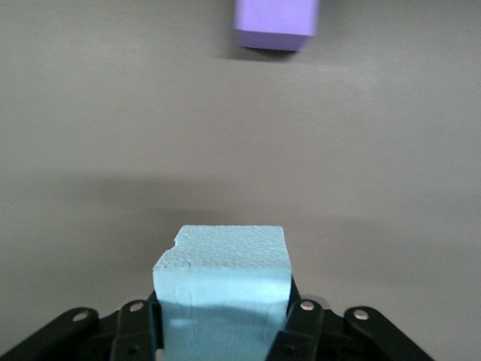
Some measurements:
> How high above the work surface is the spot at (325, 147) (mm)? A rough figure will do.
0 millimetres
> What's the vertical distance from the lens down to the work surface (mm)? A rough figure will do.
316 millimetres
